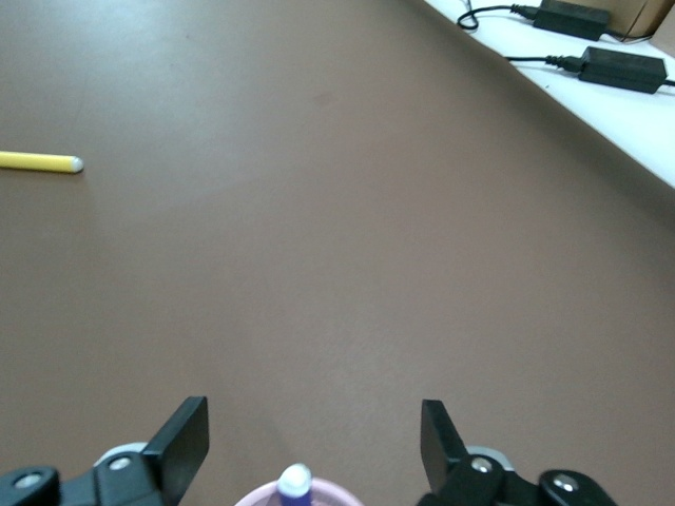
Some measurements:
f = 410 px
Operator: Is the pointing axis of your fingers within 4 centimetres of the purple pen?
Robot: no
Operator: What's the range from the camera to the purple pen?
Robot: roughly 26.0 centimetres
